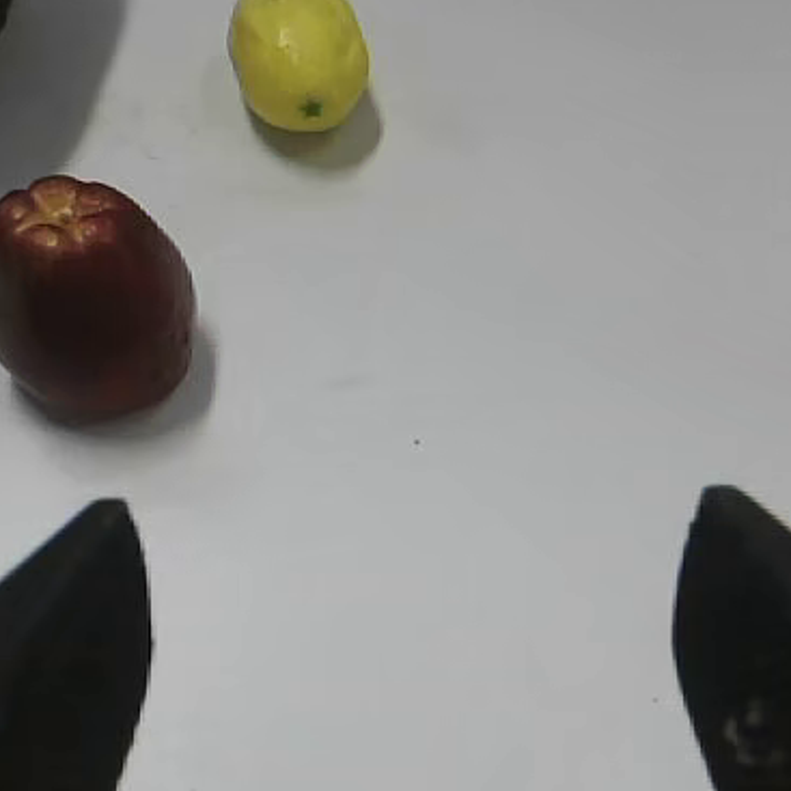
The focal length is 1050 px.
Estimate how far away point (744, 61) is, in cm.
56.2
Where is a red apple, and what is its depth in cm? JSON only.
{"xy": [85, 300], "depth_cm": 34.3}
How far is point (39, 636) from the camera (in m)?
0.09
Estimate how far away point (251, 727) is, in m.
0.32
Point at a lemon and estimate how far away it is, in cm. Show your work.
Position in the image: (300, 48)
Edge pixels: (229, 53), (369, 53)
Apparent span = 369 - 229 = 140 px
Physical span ≈ 6.3 cm
Depth = focal length * physical span / apparent span = 1050 * 6.3 / 140 = 47.2 cm
